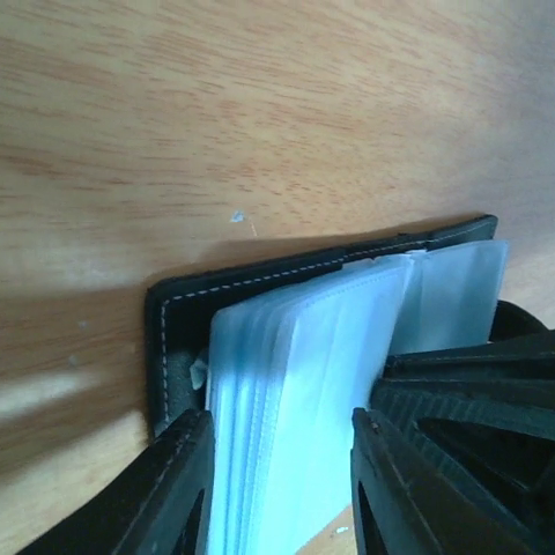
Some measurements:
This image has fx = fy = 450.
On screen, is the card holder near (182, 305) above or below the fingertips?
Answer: The card holder near (182, 305) appears above the fingertips in the picture.
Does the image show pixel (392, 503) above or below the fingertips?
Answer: In the image, pixel (392, 503) is below the fingertips.
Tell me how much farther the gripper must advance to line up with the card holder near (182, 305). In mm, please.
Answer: About 10 millimeters.
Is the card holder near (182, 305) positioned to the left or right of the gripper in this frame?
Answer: Left for the card holder near (182, 305).
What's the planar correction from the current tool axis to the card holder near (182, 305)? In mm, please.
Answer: The gripper should go 21 millimeters left and 25 millimeters up.
